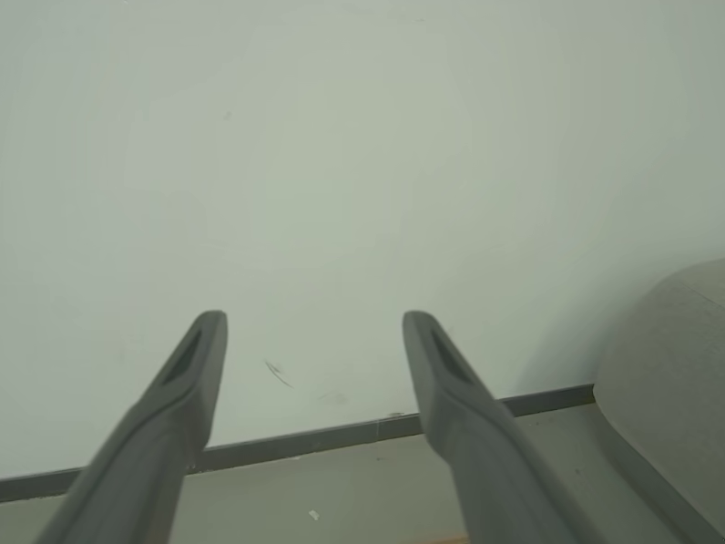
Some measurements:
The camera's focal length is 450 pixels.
Of the spot at 155,83 and the spot at 384,437, the camera is closer to the spot at 155,83.
From where the picture was taken, the spot at 463,4 is about 17.6 in away.
The extra depth of the spot at 649,344 over the spot at 311,113 is 4.7 in.
In this photo, of the spot at 600,333 and the spot at 654,156, the more distant one is the spot at 600,333.
As the crow flies, the spot at 155,83 to the spot at 463,4 is 12.5 in.
